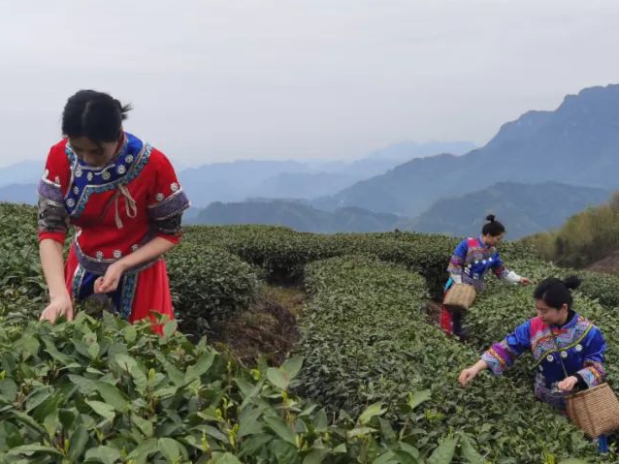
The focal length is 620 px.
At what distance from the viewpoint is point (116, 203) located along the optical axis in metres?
3.30

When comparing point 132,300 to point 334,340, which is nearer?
point 132,300

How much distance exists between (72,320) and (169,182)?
89 cm

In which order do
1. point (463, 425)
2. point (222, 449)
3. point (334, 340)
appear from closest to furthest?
point (222, 449) < point (463, 425) < point (334, 340)

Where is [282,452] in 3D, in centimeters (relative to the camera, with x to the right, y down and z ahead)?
(-8, 63, 174)

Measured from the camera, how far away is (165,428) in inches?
75.1

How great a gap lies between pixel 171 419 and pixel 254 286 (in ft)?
17.9

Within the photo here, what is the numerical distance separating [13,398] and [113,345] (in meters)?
0.52

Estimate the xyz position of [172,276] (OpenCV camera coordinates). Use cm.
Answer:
(-137, 46, 629)

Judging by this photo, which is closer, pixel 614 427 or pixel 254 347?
pixel 614 427

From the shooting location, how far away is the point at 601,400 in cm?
410

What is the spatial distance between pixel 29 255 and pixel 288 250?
26.5 feet

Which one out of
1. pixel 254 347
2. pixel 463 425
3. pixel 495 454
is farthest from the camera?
pixel 254 347

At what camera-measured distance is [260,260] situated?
12881 mm

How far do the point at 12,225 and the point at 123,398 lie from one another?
228 inches

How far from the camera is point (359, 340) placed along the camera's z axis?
523cm

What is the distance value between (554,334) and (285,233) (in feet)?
34.2

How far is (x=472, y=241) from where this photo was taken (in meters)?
7.58

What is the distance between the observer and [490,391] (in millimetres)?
4027

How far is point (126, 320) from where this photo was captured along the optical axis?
3.35 metres

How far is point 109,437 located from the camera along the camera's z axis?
6.10 ft

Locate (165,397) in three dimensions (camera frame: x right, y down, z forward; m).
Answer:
(-0.48, 0.55, 2.05)

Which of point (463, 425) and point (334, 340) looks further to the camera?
point (334, 340)
